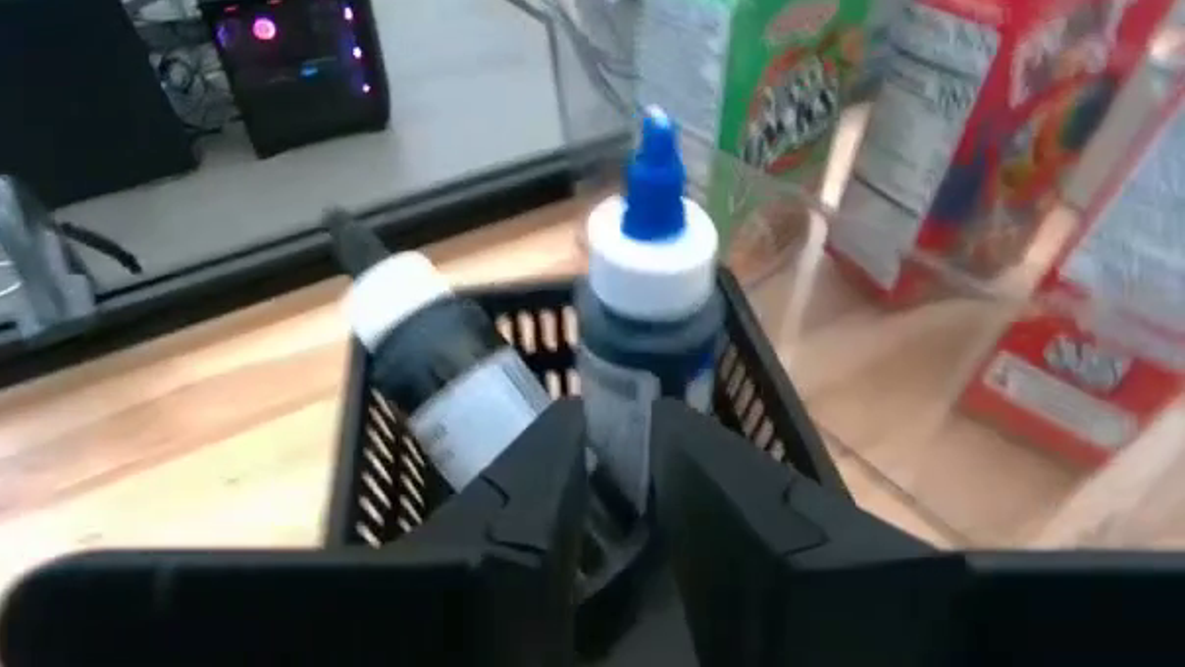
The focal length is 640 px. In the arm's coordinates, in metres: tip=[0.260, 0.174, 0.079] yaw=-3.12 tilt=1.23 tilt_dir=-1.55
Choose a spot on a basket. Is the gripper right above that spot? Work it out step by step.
Basket: pixel (379, 450)
Spot straight below the gripper: (605, 570)
Gap right in the picture ≈ -0.057 m
Gap up in the picture ≈ 0.033 m
Picture right, in the arm's axes = (cos(yaw), sin(yaw)) = (cos(-3.12), sin(-3.12)) = (-1.000, -0.022)
Picture up, in the arm's axes = (-sin(yaw), cos(yaw)) = (0.022, -1.000)
Move = gap right × picture right + gap up × picture up = -0.057 × (-1.000, -0.022) + 0.033 × (0.022, -1.000) = (0.058, -0.032) m
Target = tip + move = (0.260, 0.174) + (0.058, -0.032) = (0.318, 0.142) m
Distance to move = √(0.058² + (-0.032)²) = 0.066 m
Lined up (within 0.02 m)? 0.066 ≥ 0.02, so no
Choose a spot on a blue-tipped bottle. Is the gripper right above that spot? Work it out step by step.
Blue-tipped bottle: pixel (646, 283)
Spot straight below the gripper: (605, 570)
Gap right in the picture ≈ 0.007 m
Gap up in the picture ≈ 0.035 m
Picture right, in the arm's axes = (cos(yaw), sin(yaw)) = (cos(-3.12), sin(-3.12)) = (-1.000, -0.022)
Picture up, in the arm's axes = (-sin(yaw), cos(yaw)) = (0.022, -1.000)
Move = gap right × picture right + gap up × picture up = 0.007 × (-1.000, -0.022) + 0.035 × (0.022, -1.000) = (-0.006, -0.035) m
Target = tip + move = (0.260, 0.174) + (-0.006, -0.035) = (0.254, 0.139) m
Distance to move = √((-0.006)² + (-0.035)²) = 0.036 m
Lined up (within 0.02 m)? 0.036 ≥ 0.02, so no
